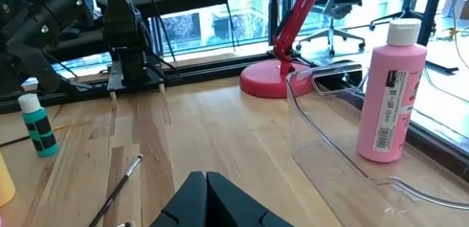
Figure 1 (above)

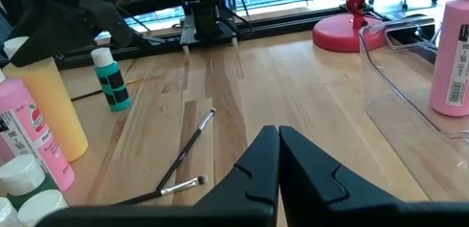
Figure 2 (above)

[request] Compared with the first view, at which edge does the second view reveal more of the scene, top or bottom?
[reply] bottom
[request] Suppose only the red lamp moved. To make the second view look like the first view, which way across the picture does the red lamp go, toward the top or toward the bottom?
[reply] toward the bottom
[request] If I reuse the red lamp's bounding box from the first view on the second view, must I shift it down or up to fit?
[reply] up
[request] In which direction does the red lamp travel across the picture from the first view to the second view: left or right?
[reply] right
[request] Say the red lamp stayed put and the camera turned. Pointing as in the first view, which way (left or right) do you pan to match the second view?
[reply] left
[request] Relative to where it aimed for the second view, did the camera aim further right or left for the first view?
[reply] right
